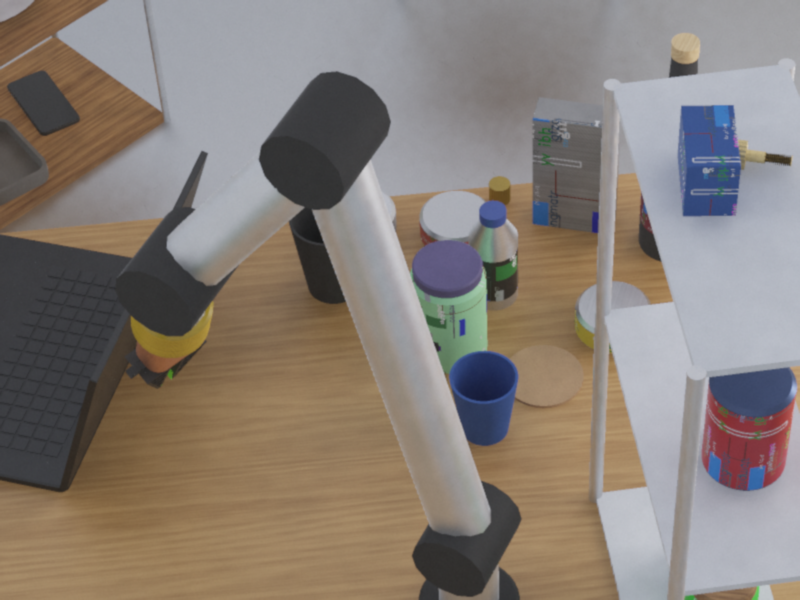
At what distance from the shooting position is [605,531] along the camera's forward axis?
2163mm

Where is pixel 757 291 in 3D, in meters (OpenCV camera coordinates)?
(0.274, -0.007, 1.610)

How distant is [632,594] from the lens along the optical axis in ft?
6.92

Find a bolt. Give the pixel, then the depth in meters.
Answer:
[760, 156], 1.687 meters

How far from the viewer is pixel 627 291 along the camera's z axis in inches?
92.48

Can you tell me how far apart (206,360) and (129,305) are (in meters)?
0.55

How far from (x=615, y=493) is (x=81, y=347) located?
62.2cm

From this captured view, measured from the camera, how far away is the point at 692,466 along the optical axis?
1.63 meters

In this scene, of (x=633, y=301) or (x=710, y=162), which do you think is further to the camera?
(x=633, y=301)

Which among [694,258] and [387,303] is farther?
[387,303]

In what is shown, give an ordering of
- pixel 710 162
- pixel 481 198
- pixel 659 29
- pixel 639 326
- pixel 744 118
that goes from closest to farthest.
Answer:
1. pixel 710 162
2. pixel 744 118
3. pixel 639 326
4. pixel 481 198
5. pixel 659 29

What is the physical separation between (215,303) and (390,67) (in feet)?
4.12

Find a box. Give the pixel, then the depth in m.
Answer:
(708, 160), 1.630 m

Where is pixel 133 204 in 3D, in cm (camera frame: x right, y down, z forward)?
(-42.9, -15.4, 339.0)

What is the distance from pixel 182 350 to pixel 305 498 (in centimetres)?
37.4

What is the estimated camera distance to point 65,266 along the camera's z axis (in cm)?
244.5

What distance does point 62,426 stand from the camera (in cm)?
228.2

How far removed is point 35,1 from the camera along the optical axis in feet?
10.69

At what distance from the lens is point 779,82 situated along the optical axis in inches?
69.63
